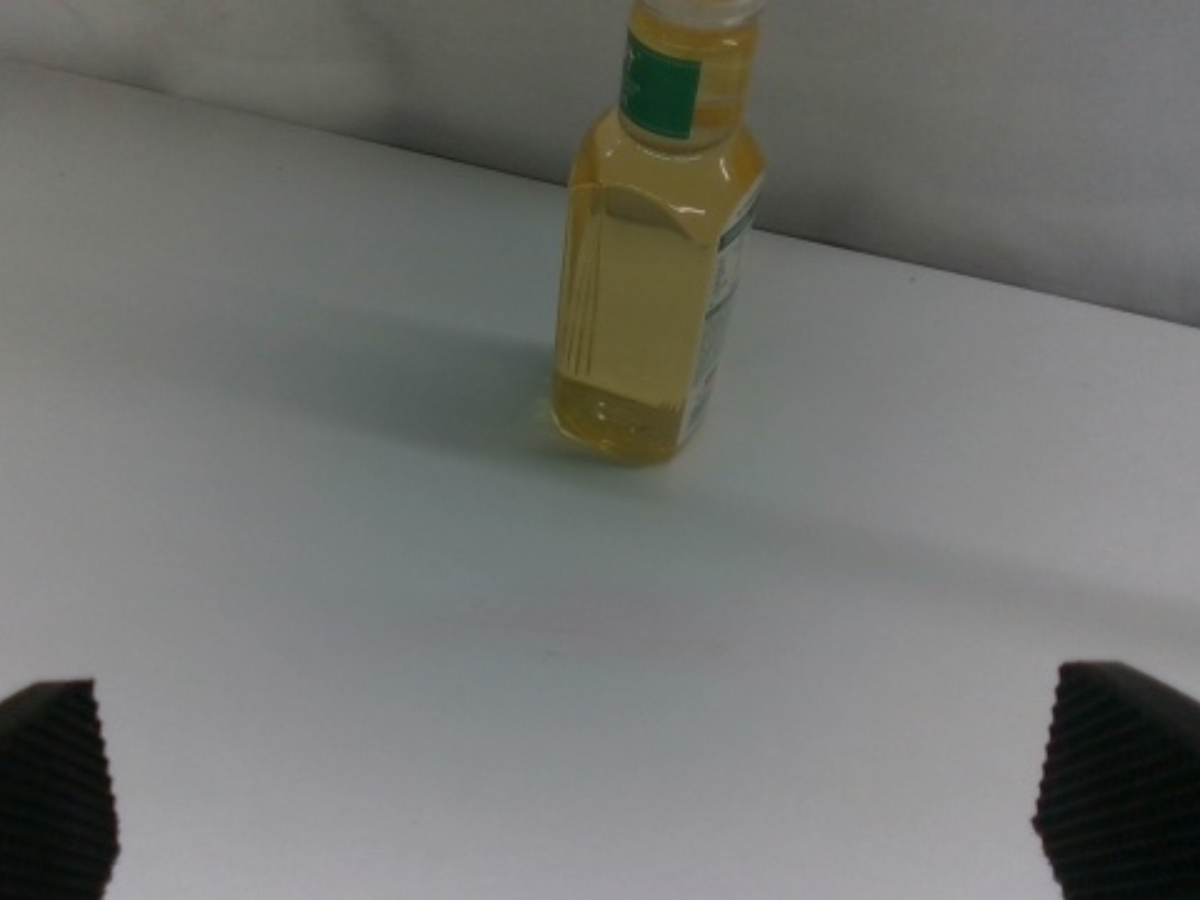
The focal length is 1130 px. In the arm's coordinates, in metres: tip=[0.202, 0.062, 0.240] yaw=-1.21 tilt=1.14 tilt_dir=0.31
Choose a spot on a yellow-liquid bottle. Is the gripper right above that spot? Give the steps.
Yellow-liquid bottle: pixel (668, 171)
Where the gripper would land: below the picture
Error right in the picture ~ 0.043 m
Error up in the picture ~ 0.258 m
Picture right, in the arm's axes = (cos(yaw), sin(yaw)) = (cos(-1.21), sin(-1.21)) = (0.353, -0.936)
Picture up, in the arm's axes = (-sin(yaw), cos(yaw)) = (0.936, 0.353)
Move = error right * picture right + error up * picture up = 0.043 * (0.353, -0.936) + 0.258 * (0.936, 0.353) = (0.257, 0.051) m
New position = tip + move = (0.202, 0.062) + (0.257, 0.051) = (0.459, 0.113) m
Length of the move = sqrt(0.257**2 + 0.051**2) = 0.262 m
Lined up (within 0.02 m)? 0.262 >= 0.02, so no
